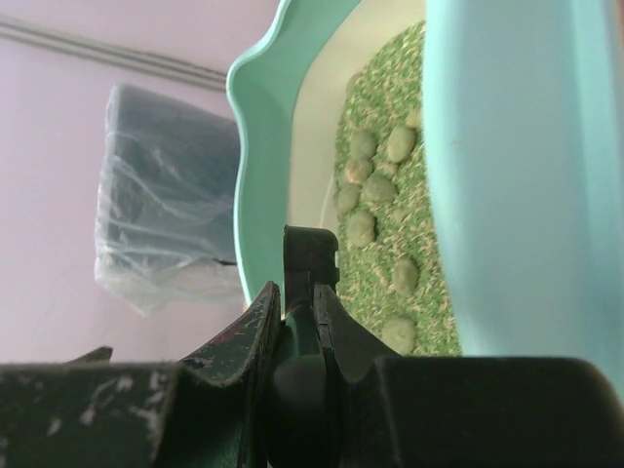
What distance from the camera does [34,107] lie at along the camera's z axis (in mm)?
743

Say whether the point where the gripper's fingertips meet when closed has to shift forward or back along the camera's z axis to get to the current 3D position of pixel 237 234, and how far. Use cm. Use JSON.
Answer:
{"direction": "forward", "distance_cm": 23.3}

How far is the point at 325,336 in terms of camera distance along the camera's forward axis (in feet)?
0.305

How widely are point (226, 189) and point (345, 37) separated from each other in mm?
202

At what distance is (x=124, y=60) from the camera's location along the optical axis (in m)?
0.818

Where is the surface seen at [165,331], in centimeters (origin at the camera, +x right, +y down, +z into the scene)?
(-31.6, 20.4, 82.1)

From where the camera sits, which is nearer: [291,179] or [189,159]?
[189,159]

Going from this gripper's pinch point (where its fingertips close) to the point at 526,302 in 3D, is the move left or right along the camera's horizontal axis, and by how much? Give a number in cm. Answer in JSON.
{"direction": "right", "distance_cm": 8.8}

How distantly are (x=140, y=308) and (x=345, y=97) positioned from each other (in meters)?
0.356

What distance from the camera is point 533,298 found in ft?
0.488

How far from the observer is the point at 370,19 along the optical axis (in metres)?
0.354

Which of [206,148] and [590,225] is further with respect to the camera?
[206,148]

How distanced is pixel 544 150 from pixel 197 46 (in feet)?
2.737

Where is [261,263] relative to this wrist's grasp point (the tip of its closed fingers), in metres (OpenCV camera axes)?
(-0.049, 0.008, 0.255)

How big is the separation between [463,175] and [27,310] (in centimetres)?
82.8

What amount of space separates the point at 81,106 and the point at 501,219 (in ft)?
2.893

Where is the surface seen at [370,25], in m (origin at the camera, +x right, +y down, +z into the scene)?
(0.056, -0.201, 0.361)

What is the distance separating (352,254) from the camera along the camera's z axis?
0.433 meters

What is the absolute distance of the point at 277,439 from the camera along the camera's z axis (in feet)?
0.249

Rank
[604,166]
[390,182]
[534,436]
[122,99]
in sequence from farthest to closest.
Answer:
[122,99]
[390,182]
[604,166]
[534,436]

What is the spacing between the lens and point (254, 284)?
39.2 cm

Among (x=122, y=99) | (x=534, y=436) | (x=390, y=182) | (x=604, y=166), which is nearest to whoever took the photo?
(x=534, y=436)

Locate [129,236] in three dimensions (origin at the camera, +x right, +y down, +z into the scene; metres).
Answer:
(-0.188, -0.001, 0.392)

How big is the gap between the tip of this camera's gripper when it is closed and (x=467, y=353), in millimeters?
72

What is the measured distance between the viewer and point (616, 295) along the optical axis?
14.8 centimetres

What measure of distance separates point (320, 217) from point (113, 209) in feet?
0.731

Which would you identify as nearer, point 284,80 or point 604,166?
point 604,166
